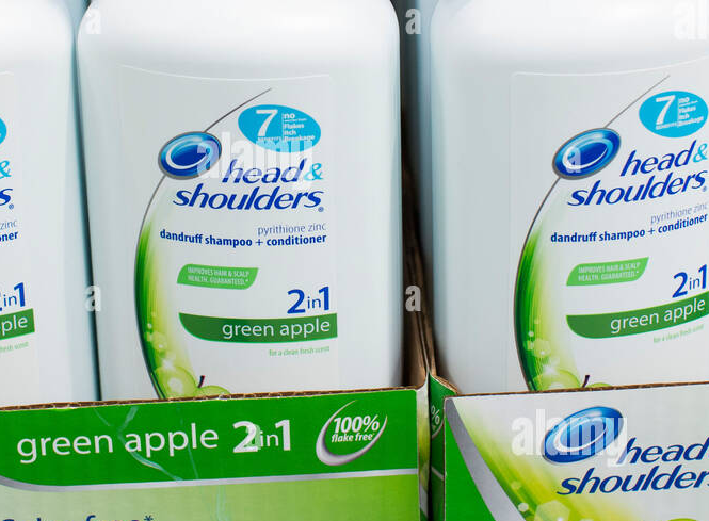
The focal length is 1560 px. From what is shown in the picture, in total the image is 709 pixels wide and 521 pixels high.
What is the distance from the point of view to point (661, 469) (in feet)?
2.58

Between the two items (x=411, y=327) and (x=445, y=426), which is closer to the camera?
(x=445, y=426)

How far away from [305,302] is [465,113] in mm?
134

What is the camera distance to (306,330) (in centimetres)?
86

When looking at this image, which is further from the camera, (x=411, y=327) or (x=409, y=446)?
(x=411, y=327)

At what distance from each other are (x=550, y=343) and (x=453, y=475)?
12 cm

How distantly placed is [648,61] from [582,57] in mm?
34

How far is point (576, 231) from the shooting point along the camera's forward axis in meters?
0.84

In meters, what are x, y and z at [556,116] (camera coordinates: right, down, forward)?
(0.10, -0.07, 0.81)

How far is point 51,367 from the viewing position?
2.89 ft

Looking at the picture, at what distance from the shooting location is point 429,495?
852mm

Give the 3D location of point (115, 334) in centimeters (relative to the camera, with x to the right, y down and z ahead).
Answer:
(-14, 4, 89)

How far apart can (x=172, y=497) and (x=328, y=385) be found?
0.42 feet

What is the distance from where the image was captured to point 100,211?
861 mm

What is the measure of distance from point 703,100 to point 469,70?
0.12 meters

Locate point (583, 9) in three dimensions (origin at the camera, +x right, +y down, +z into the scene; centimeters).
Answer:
(12, -13, 80)

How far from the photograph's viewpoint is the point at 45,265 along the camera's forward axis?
0.86 m

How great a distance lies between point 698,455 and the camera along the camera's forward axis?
2.58 feet

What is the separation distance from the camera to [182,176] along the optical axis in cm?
82

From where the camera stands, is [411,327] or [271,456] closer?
[271,456]

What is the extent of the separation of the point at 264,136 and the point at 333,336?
0.13m
